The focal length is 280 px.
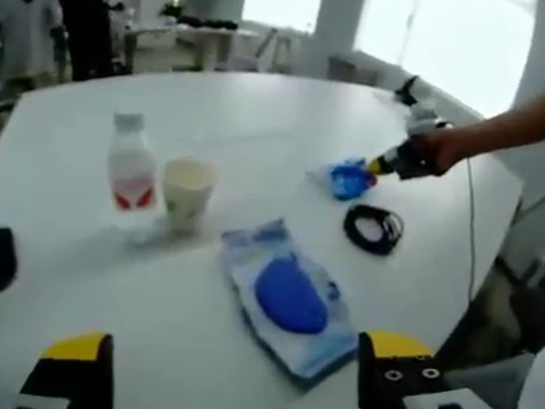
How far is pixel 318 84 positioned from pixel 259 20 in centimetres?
340.7

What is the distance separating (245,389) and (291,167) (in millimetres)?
437

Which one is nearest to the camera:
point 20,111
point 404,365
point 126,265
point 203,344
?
point 404,365

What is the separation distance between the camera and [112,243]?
32.7cm

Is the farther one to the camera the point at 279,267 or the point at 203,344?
the point at 279,267

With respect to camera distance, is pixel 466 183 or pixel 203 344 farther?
pixel 466 183

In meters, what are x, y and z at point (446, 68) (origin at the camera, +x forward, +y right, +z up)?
(1.980, 1.595, 1.199)

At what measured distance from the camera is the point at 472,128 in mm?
399

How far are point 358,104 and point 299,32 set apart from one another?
276.9 centimetres

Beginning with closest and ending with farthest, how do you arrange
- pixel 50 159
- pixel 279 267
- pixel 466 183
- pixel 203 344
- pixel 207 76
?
pixel 203 344, pixel 279 267, pixel 50 159, pixel 466 183, pixel 207 76

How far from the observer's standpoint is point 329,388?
25.5 cm

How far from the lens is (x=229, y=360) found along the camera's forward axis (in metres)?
0.258

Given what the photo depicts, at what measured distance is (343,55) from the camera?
2.858 meters

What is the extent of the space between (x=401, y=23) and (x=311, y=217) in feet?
9.051

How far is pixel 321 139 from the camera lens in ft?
2.430

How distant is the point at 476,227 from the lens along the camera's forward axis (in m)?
0.606

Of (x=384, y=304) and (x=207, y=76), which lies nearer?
(x=384, y=304)

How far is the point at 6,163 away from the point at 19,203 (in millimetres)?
165

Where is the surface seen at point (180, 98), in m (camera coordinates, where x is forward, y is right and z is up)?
(0.774, -0.265, 0.319)

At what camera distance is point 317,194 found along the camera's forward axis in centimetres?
53.0

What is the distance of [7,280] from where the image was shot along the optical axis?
0.735 ft

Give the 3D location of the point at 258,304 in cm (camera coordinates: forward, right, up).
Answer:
(31.1, -1.4, -11.3)

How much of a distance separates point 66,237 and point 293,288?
1.023 ft
